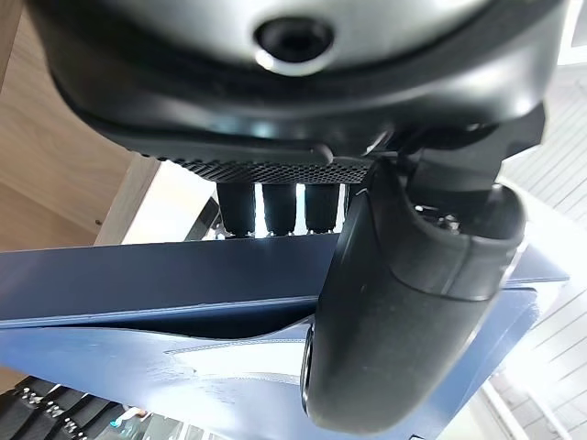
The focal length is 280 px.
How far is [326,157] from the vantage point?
62 millimetres

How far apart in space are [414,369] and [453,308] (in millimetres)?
20

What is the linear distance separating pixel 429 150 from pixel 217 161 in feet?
0.16

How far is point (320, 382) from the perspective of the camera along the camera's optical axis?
3.07 inches

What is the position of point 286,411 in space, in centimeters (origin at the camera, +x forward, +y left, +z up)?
(17.3, 1.2, -11.1)

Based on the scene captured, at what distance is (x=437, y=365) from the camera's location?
2.46 inches

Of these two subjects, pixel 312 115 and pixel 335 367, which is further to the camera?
pixel 335 367

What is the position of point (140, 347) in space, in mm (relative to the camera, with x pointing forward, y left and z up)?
(108, 64, -45)

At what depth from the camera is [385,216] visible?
5.5 centimetres

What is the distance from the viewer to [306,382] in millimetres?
90

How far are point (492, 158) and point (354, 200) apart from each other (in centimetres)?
2.8

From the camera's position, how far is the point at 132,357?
0.373 feet

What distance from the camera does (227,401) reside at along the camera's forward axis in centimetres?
15.5

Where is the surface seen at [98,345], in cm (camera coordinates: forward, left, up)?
(10.7, 8.0, -4.3)

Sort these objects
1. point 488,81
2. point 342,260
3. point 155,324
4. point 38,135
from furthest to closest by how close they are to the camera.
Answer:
1. point 38,135
2. point 155,324
3. point 342,260
4. point 488,81

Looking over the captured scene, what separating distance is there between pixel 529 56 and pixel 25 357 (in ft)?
0.60

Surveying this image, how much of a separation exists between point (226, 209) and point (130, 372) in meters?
0.09

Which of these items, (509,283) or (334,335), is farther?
(509,283)

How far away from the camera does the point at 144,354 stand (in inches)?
4.40

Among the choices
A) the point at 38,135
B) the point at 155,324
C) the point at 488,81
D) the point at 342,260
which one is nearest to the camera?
the point at 488,81

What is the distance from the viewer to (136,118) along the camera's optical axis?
0.05 meters

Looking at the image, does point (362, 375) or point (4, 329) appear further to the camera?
point (4, 329)

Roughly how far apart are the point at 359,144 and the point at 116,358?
0.13 metres
